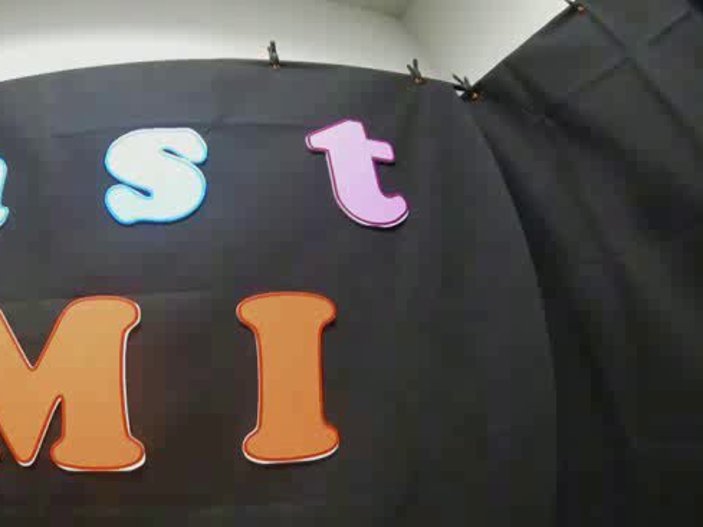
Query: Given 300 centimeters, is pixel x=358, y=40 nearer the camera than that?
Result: Yes.
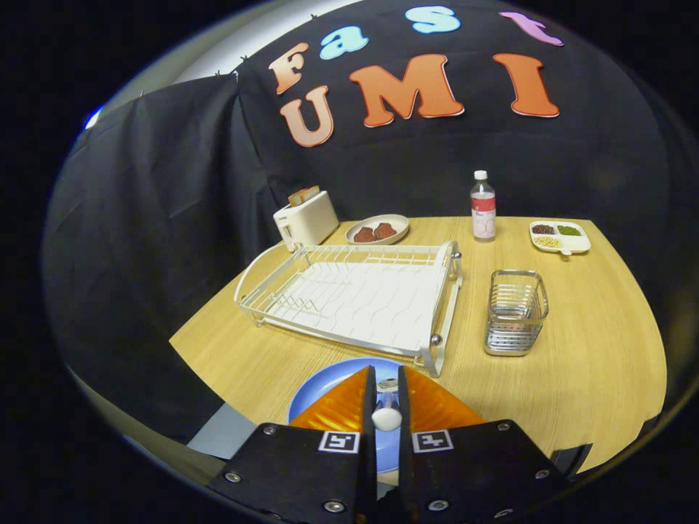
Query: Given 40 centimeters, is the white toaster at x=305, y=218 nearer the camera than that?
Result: No.
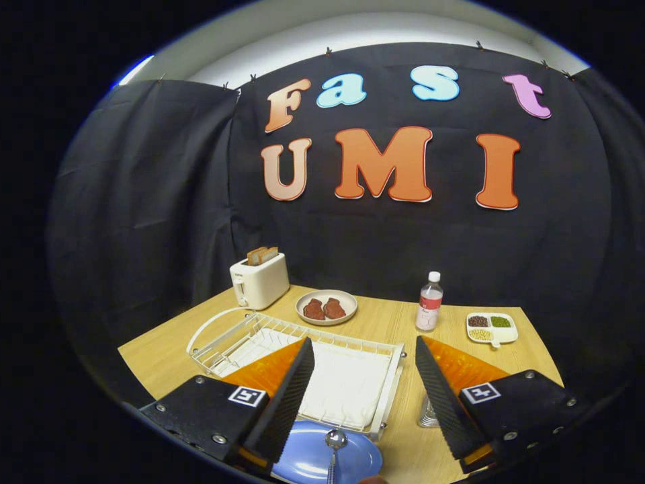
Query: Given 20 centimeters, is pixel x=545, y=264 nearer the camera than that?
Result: No.
